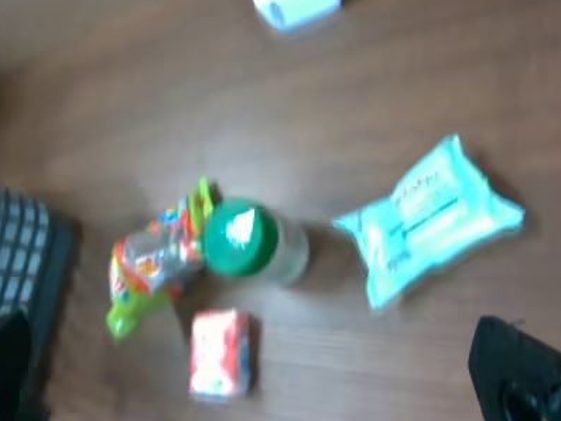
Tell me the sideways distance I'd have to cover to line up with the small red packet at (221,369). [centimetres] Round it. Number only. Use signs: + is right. -3
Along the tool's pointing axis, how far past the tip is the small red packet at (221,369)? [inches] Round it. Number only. 9
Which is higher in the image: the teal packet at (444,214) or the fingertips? the teal packet at (444,214)
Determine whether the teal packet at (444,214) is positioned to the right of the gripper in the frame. yes
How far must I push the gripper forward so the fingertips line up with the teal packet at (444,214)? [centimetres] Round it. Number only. 23
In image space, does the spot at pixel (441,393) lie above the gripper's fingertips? no
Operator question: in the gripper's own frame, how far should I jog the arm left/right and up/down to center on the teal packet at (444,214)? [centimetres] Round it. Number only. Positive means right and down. [15, 10]
